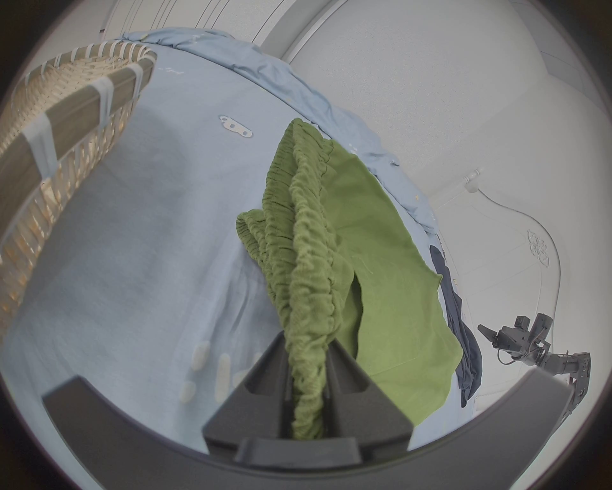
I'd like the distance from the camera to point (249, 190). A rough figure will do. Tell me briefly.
Looks like 0.14 meters.
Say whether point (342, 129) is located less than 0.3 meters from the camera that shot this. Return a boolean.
False
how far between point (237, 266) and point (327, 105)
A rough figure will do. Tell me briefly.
Roughly 0.53 meters.
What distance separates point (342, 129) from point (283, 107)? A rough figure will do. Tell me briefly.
Just about 0.19 meters.
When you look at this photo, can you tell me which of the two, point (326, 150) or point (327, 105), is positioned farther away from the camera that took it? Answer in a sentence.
Point (327, 105) is further away.
